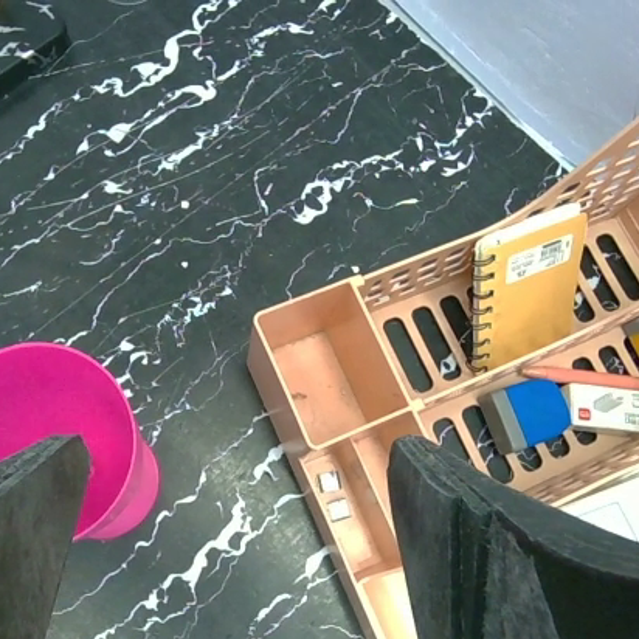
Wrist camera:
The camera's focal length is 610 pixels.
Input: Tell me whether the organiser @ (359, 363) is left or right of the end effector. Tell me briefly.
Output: It's right for the organiser.
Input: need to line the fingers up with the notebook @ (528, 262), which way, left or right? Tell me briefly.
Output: Going by the photo, right.
